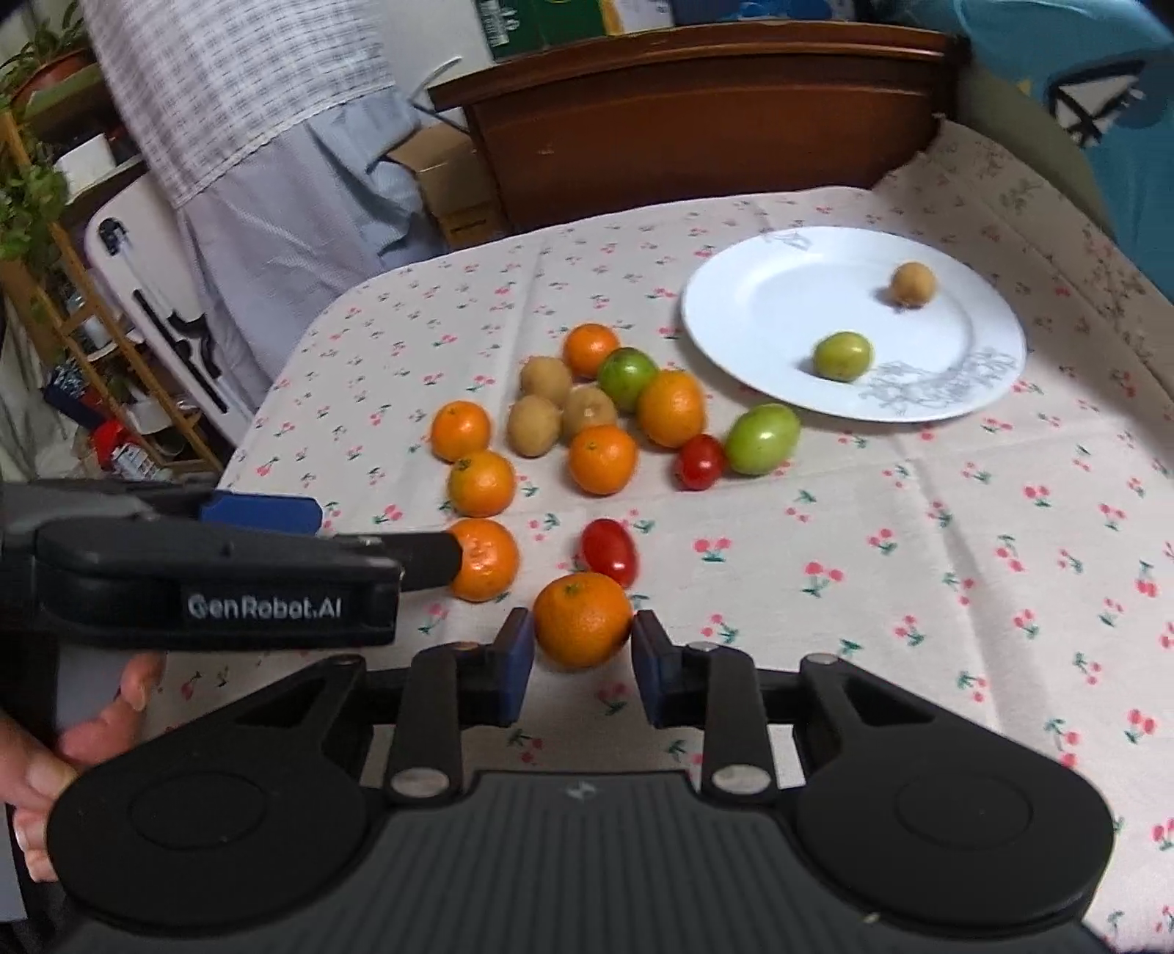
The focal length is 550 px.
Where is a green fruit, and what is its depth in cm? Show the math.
Location: (764, 435)
Edge pixels: (742, 414), (780, 463)
Size in pixels = √((780 - 742)² + (463 - 414)²) = 62 px
Real size ≈ 2.5 cm
Depth = focal length × real size / size in pixels = 550 × 2.5 / 62 = 22.2 cm
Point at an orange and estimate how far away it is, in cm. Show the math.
Location: (580, 610)
Edge pixels: (567, 575), (597, 665)
Size in pixels = √((597 - 567)² + (665 - 575)²) = 95 px
Real size ≈ 2.6 cm
Depth = focal length × real size / size in pixels = 550 × 2.6 / 95 = 15.1 cm
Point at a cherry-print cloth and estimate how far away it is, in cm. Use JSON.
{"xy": [988, 561], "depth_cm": 16.6}
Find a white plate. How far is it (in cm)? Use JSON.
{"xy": [760, 306], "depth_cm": 30.1}
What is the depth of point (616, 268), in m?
0.38
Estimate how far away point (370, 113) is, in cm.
56.4
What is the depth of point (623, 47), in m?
0.34
